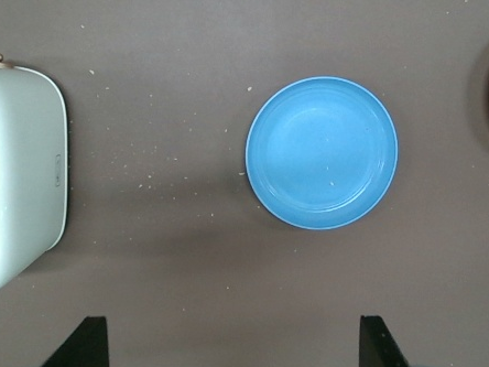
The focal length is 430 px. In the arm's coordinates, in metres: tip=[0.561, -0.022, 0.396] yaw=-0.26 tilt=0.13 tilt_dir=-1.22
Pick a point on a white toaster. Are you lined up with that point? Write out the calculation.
White toaster: pixel (2, 109)
Where the gripper would land: (230, 151)
Offset right in the image ≈ -0.205 m
Offset up in the image ≈ 0.069 m
Image right, in the arm's axes = (cos(yaw), sin(yaw)) = (cos(-0.26), sin(-0.26)) = (0.966, -0.257)
Image up, in the arm's axes = (-sin(yaw), cos(yaw)) = (0.257, 0.966)
Move = offset right · image right + offset up · image up = -0.205 · (0.966, -0.257) + 0.069 · (0.257, 0.966) = (-0.180, 0.119) m
New position = tip + move = (0.561, -0.022) + (-0.180, 0.119) = (0.381, 0.097) m
Distance to move = √((-0.180)² + 0.119²) = 0.216 m
Lined up (within 0.02 m)? 0.216 ≥ 0.02, so no
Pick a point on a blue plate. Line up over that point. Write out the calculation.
Blue plate: pixel (321, 141)
Where the gripper would land: (230, 151)
Offset right in the image ≈ 0.118 m
Offset up in the image ≈ 0.010 m
Image right, in the arm's axes = (cos(yaw), sin(yaw)) = (cos(-0.26), sin(-0.26)) = (0.966, -0.257)
Image up, in the arm's axes = (-sin(yaw), cos(yaw)) = (0.257, 0.966)
Move = offset right · image right + offset up · image up = 0.118 · (0.966, -0.257) + 0.010 · (0.257, 0.966) = (0.117, -0.021) m
New position = tip + move = (0.561, -0.022) + (0.117, -0.021) = (0.678, -0.043) m
Distance to move = √(0.117² + (-0.021)²) = 0.119 m
Lined up before the move (within 0.02 m)? 0.119 ≥ 0.02, so no
